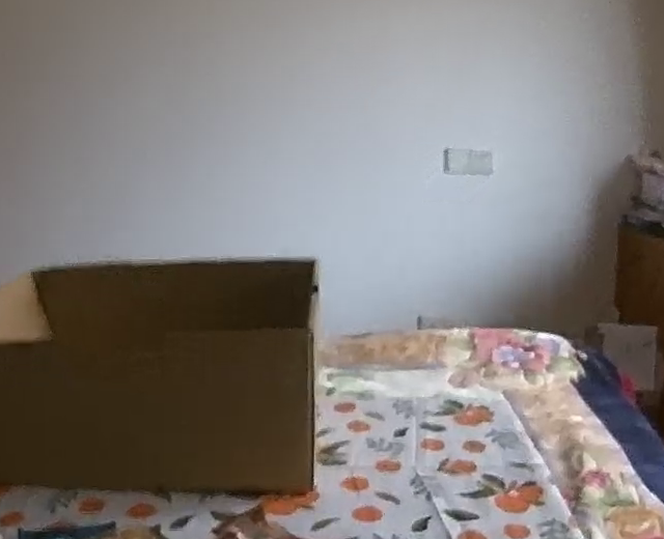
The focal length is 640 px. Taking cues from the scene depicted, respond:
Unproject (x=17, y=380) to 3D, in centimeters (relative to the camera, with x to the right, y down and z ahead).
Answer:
(-21.9, 7.1, 40.3)

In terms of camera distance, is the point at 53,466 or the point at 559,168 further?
the point at 559,168

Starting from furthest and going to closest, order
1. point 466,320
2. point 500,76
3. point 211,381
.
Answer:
point 466,320 → point 500,76 → point 211,381

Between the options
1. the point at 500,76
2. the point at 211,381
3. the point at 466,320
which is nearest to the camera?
the point at 211,381

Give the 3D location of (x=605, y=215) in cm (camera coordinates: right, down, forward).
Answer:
(100.3, -24.1, 221.3)

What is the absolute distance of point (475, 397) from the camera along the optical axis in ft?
1.968

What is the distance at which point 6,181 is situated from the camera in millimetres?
2151

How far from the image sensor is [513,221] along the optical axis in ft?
7.288

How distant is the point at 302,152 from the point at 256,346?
1.825m

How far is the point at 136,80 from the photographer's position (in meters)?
2.100

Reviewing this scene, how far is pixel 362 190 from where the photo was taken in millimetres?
2197

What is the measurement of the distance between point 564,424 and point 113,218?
169.2 cm

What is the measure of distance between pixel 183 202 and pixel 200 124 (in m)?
0.281

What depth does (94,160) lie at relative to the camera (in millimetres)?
2151

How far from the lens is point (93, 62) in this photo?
2081 mm

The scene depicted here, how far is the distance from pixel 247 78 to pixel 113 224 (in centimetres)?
70.0

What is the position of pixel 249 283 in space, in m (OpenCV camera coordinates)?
(-0.080, 0.013, 0.626)

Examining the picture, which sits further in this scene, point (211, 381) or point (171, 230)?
point (171, 230)

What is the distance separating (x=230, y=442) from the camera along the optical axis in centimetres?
41.8

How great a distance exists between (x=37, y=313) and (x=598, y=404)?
1.043m

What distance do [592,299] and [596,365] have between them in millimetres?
999

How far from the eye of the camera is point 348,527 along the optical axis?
1.290 feet
